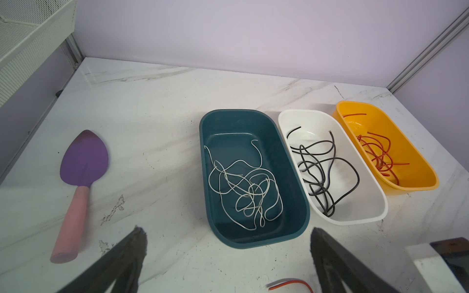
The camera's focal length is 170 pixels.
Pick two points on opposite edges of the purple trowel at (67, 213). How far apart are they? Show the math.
True span ≈ 19.8 cm
Endpoints: (51, 261), (95, 134)
Span in the image = √((95 - 51)² + (261 - 134)²) = 134 px
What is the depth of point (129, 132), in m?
0.36
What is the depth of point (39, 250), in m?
0.23
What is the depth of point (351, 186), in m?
0.36
